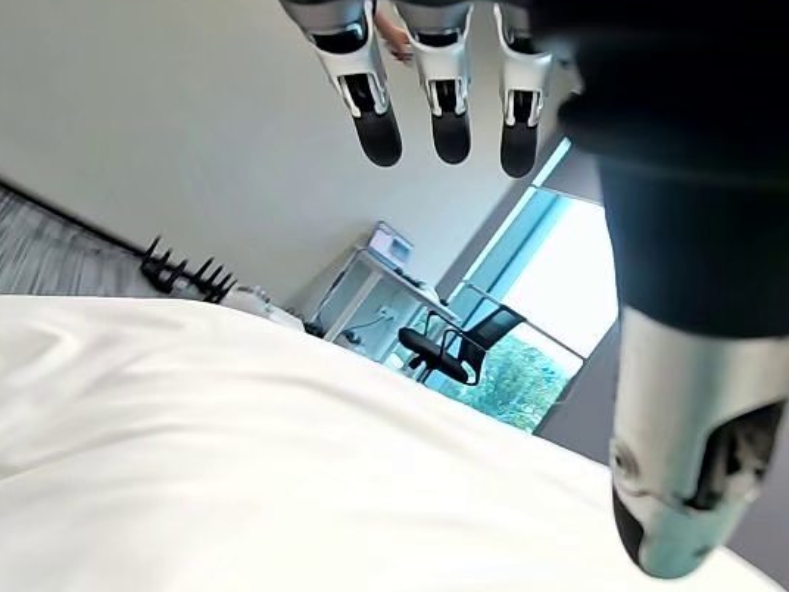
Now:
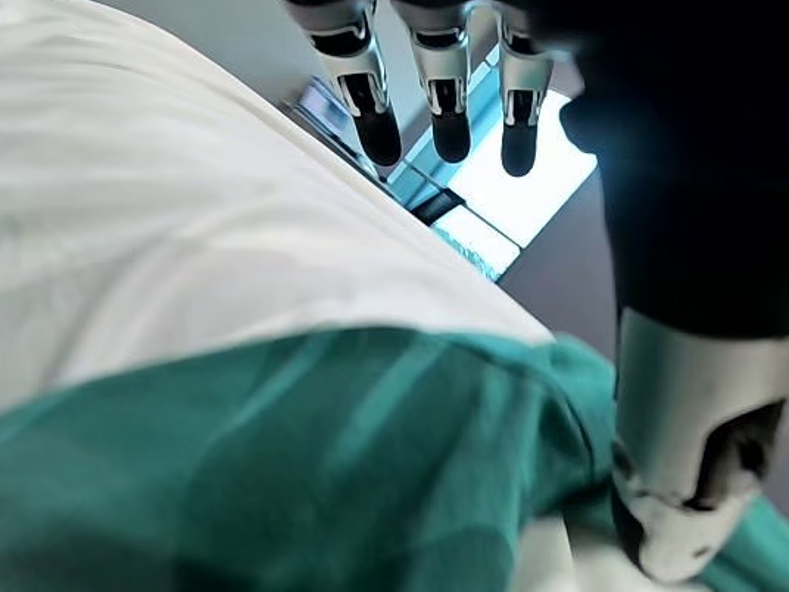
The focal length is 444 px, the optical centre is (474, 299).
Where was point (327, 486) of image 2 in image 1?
out of view
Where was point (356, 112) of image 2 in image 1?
on the gripper
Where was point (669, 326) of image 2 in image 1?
on the gripper
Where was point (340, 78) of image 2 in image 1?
on the gripper
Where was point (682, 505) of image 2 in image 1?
on the gripper
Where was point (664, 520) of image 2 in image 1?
on the gripper
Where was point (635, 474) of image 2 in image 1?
on the gripper
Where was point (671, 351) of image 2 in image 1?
on the gripper
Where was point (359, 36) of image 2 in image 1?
on the gripper
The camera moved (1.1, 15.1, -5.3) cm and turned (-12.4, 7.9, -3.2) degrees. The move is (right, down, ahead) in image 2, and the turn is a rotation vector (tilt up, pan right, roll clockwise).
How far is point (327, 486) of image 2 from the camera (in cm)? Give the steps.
In image 1: out of view, so can't triangulate
Depth by eye ≈ 10.9 cm
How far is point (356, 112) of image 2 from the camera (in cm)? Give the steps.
In image 1: it moves with the camera, so can't triangulate
Depth by eye ≈ 16.5 cm
